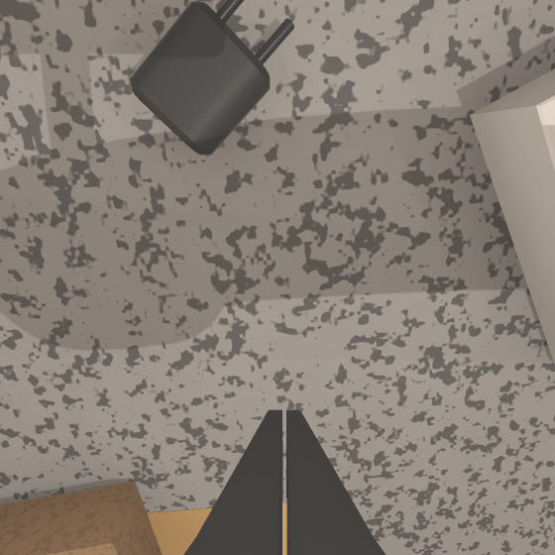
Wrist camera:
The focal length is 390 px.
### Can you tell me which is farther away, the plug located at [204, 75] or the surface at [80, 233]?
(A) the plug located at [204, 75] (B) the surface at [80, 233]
B

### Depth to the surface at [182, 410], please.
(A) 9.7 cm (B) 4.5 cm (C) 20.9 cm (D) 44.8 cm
C

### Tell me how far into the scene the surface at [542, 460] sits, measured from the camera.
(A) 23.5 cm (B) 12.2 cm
A

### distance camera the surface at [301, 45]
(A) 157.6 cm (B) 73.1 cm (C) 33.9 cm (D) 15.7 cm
D

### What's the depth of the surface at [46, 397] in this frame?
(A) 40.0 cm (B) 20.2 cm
B

